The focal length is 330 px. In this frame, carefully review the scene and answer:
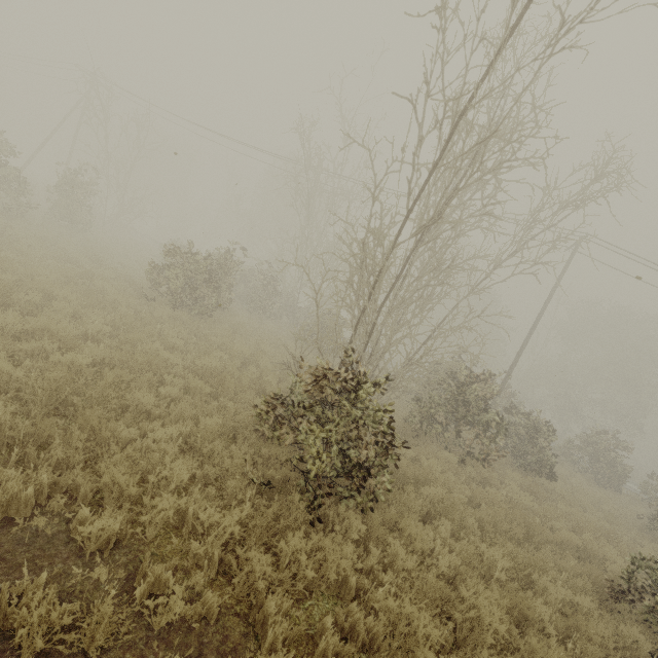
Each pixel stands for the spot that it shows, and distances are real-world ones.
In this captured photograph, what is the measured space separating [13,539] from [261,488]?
3.15m

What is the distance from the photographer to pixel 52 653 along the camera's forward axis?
257 centimetres

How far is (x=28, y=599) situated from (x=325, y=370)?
369cm

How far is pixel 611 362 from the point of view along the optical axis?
3281 cm

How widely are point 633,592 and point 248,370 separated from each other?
9.71 metres

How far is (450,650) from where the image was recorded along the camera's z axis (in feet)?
13.9

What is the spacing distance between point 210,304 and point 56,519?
1050cm

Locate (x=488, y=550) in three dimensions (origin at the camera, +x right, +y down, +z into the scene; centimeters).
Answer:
(313, 434, 644)

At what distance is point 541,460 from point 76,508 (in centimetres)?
1548

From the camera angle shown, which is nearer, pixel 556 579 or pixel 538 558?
pixel 538 558

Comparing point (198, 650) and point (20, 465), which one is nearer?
point (198, 650)

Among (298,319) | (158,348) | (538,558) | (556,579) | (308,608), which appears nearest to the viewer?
(308,608)

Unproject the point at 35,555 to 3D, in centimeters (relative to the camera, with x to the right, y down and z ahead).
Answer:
(-281, 217, 315)

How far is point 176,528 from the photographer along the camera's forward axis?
4.11 m

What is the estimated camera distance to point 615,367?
111 feet

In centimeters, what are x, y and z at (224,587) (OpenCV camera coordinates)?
(-117, 289, 368)

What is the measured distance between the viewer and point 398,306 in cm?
950

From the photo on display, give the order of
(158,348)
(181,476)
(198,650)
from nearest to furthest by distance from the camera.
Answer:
1. (198,650)
2. (181,476)
3. (158,348)

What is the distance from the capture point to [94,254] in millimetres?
14641

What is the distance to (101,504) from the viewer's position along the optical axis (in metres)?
3.98

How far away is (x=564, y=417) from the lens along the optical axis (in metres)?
33.8

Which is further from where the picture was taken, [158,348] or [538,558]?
[158,348]
